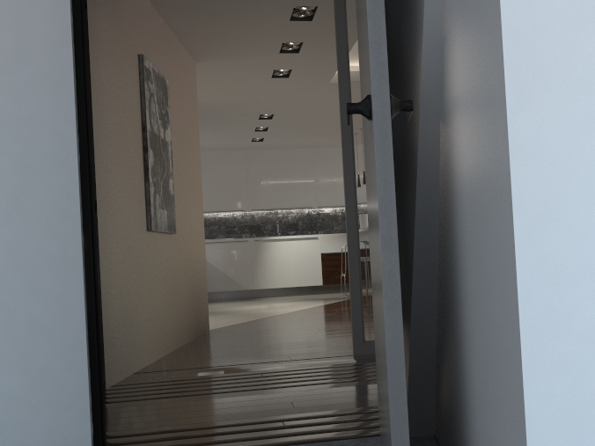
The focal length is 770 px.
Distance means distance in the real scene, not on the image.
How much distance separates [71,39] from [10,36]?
18cm

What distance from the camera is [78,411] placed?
2.47m

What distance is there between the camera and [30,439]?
8.03ft

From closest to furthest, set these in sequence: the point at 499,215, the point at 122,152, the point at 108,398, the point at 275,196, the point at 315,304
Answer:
the point at 499,215
the point at 108,398
the point at 122,152
the point at 315,304
the point at 275,196

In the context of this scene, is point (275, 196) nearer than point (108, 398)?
No

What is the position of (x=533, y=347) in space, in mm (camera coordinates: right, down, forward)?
(343, 182, 1095)

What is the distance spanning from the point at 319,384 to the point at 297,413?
2.18 feet

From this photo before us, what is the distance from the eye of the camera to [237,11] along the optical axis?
593 centimetres

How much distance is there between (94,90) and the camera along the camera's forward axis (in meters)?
4.24

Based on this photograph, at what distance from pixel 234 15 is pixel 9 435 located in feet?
13.9

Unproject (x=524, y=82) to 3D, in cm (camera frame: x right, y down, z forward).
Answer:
(33, -21, 111)

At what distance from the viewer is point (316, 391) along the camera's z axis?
3.58 metres

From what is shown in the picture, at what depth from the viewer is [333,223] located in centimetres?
1368

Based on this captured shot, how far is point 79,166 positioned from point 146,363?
2655mm

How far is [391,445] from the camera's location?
1.71 m

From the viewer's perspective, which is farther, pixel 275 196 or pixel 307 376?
pixel 275 196

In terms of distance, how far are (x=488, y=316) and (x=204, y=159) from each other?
39.4 feet

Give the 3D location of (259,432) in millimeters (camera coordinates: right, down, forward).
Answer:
(-138, 760, 2822)

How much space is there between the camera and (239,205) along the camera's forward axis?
13.2m

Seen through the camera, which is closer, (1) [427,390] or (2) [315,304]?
(1) [427,390]

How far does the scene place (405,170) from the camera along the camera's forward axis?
7.35ft

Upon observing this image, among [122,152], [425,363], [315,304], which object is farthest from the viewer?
[315,304]

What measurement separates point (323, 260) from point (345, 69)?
27.0 feet
